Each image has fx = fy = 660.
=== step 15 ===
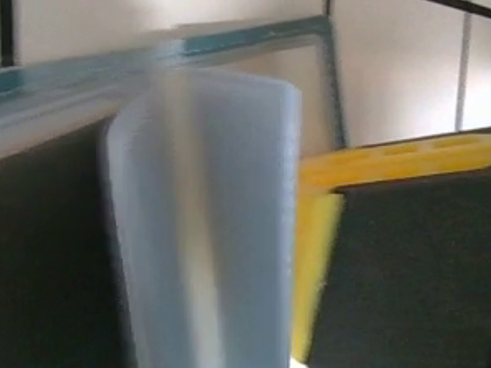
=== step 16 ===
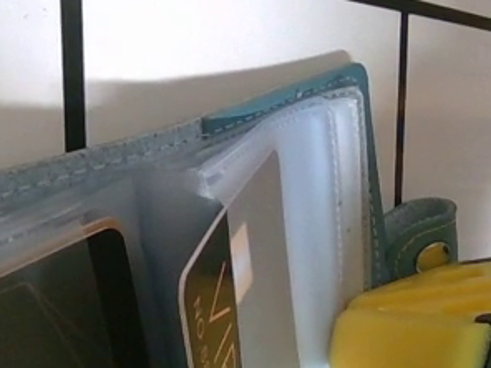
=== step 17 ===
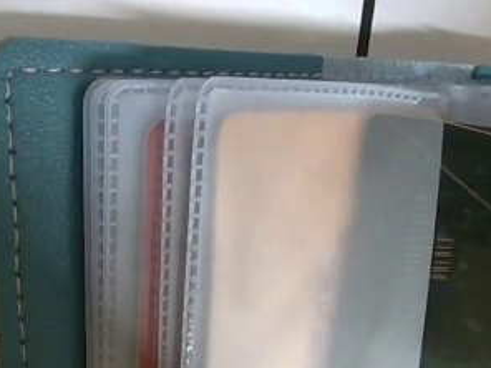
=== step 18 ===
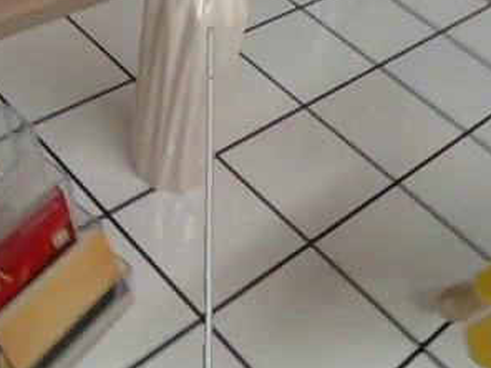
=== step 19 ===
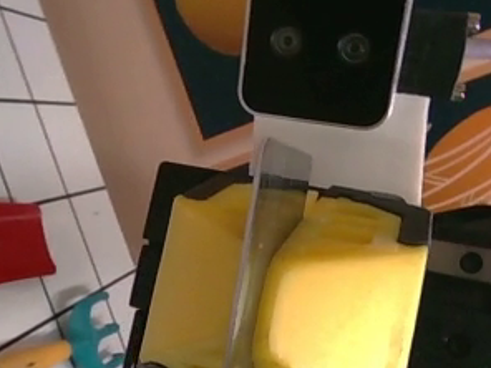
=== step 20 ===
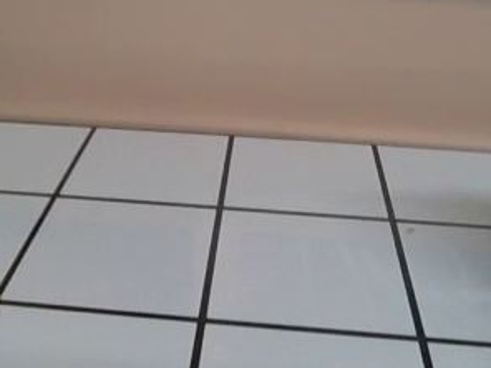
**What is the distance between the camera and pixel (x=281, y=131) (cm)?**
roughly 51.4cm

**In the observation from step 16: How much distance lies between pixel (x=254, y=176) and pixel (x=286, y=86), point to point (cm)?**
roughly 3.0cm

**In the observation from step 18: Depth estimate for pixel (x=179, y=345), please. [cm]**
roughly 38.6cm

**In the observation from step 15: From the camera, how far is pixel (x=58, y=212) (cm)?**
roughly 10.7cm

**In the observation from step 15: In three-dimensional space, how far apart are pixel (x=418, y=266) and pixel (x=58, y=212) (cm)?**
roughly 6.3cm

